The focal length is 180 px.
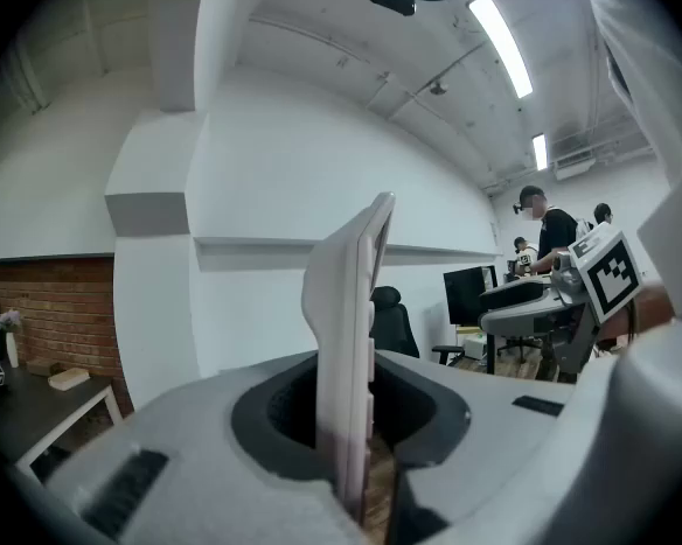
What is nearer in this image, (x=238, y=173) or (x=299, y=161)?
(x=238, y=173)

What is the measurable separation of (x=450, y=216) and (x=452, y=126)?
1508mm

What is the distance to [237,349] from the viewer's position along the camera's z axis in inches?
34.16

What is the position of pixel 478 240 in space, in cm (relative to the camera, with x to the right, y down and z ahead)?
(237.3, -52.5, 254.6)

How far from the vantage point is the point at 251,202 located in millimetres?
866

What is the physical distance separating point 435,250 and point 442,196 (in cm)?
82.7

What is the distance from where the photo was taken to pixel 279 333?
1000 millimetres

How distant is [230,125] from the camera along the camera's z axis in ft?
2.710

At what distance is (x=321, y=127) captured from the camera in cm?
120.9

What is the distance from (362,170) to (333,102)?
0.910 metres

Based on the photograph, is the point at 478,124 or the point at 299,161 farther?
the point at 478,124

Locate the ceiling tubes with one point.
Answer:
(500, 47)

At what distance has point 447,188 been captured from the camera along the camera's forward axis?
226.7 centimetres

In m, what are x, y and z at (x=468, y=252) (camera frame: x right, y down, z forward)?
(1.958, -0.288, 2.326)

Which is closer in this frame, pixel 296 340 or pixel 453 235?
pixel 296 340

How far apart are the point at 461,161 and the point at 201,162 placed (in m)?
4.054

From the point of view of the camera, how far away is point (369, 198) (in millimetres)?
1325

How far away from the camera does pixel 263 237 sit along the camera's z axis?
0.880 m
